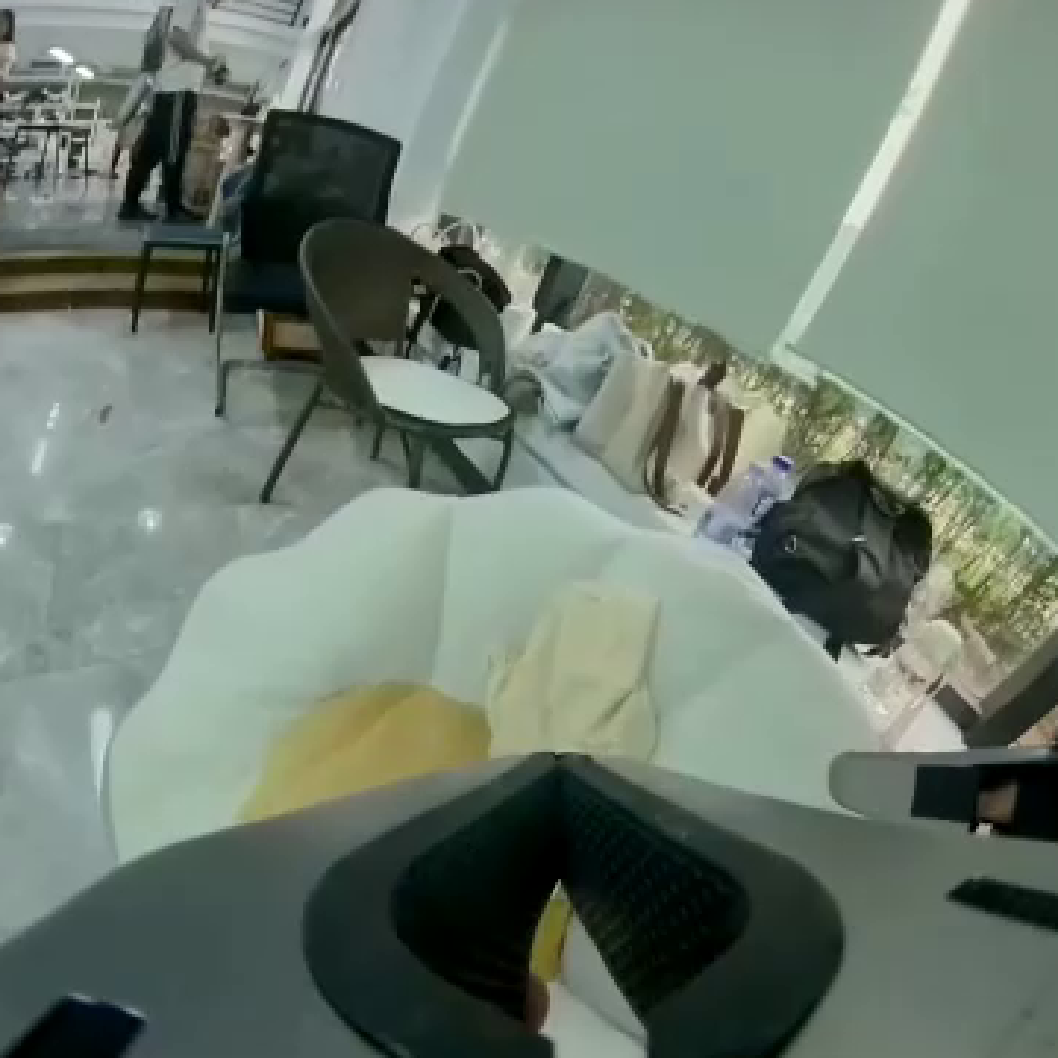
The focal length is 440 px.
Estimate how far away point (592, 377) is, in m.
0.888
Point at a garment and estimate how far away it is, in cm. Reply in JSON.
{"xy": [580, 662], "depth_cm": 49.4}
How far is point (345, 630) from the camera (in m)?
0.513
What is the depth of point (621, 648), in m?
0.493
